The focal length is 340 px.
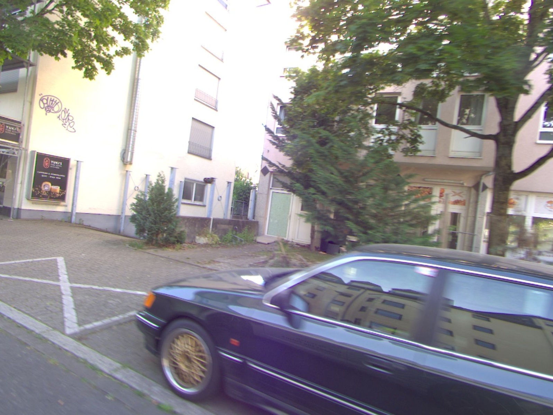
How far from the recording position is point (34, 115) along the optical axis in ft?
37.2

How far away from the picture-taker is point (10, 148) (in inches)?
410

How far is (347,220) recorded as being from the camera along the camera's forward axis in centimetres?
647

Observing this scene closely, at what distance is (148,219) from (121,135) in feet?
22.8

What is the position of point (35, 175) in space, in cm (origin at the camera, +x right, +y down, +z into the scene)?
(-820, -106, 1130)

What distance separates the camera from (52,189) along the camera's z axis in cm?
1181

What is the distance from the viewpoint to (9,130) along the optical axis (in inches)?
433

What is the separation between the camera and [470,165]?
11887 millimetres

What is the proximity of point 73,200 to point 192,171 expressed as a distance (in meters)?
6.78

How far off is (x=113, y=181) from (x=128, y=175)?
675 millimetres

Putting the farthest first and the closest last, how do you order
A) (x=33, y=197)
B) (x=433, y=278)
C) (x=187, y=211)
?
1. (x=187, y=211)
2. (x=33, y=197)
3. (x=433, y=278)

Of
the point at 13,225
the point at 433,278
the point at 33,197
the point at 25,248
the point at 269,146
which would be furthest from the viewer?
the point at 269,146

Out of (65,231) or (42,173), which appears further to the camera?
(42,173)

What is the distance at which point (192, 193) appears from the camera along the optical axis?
1878 cm

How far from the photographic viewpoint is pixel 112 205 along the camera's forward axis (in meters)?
14.3

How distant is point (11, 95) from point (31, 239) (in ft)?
22.5

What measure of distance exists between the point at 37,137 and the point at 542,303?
13.9 meters

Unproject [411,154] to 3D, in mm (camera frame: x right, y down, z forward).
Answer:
(3998, -1514, 10375)

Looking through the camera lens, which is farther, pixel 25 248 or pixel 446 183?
pixel 446 183

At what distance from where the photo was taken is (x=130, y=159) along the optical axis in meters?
14.4

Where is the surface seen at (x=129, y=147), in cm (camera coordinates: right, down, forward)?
(-625, -246, 1429)

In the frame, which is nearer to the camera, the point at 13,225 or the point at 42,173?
the point at 13,225

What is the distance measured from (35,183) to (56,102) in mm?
2897
